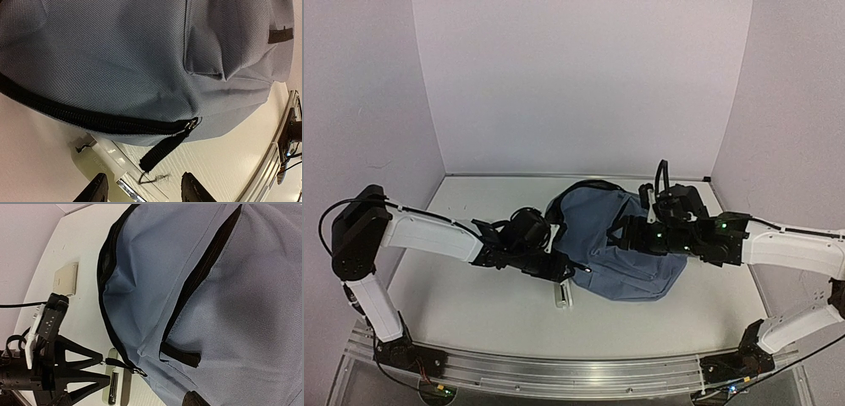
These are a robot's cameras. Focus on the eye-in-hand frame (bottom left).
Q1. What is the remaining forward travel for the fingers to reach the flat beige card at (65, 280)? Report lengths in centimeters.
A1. Looks like 40.2 centimeters.

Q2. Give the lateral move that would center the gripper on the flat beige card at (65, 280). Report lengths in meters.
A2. Best guess: 0.176 meters left.

